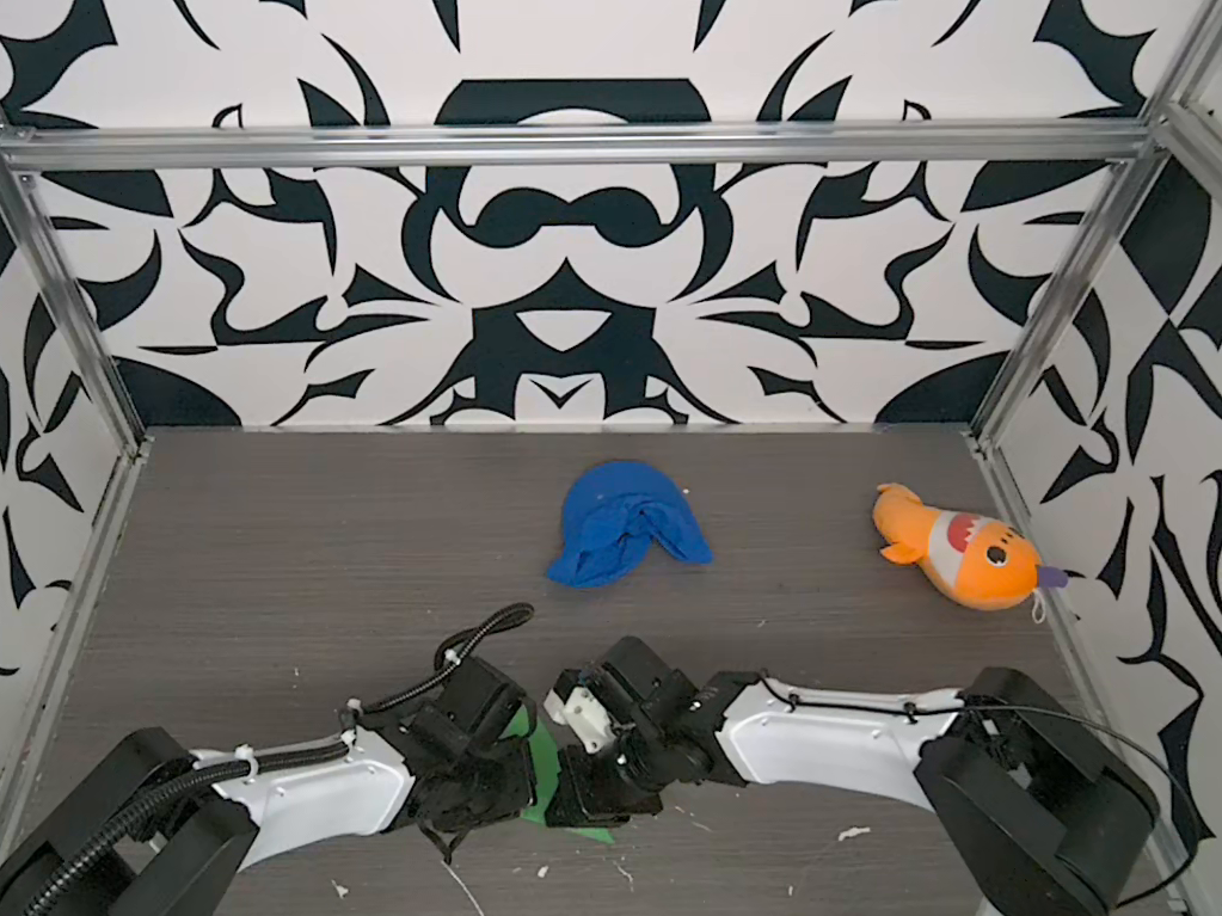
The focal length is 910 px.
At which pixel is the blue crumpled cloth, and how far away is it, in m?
(608, 522), 1.068 m
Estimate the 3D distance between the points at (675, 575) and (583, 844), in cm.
34.5
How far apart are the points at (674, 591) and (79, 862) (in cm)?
77.7
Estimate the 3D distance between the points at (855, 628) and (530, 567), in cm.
38.2
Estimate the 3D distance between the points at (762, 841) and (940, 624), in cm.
35.3
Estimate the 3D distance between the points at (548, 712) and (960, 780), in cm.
45.6
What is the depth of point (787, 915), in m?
0.85
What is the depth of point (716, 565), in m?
1.10
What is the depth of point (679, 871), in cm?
86.9
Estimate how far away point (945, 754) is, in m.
0.50
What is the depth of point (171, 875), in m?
0.45
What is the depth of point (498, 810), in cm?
81.1
